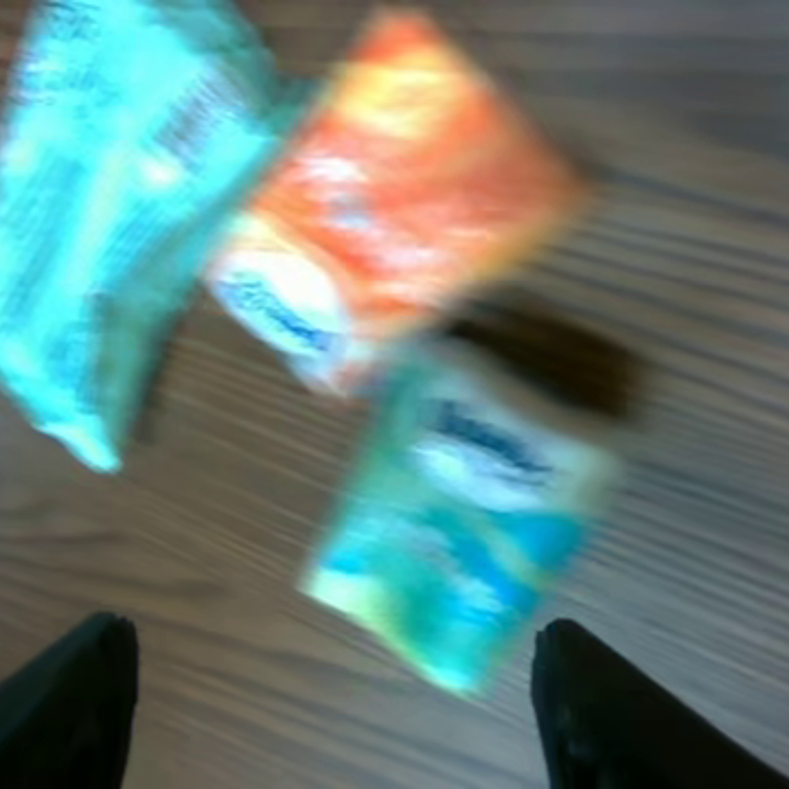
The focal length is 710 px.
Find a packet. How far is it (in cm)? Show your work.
Pixel: (417, 189)
Opposite edges: (249, 328), (497, 93)
Size in the image = sqrt((497 - 249)^2 + (328 - 93)^2) = 342 px
Real size ≈ 7.5 cm
Depth = focal length * real size / size in the image = 710 * 7.5 / 342 = 15.6 cm
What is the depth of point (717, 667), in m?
0.169
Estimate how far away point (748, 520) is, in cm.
15.7
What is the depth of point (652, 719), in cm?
6.5
